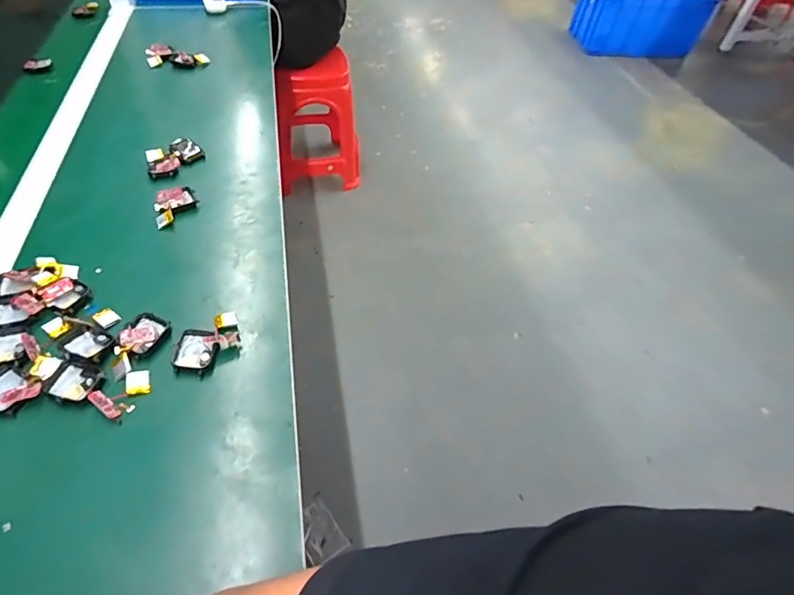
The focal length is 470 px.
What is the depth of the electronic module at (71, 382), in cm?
42.2
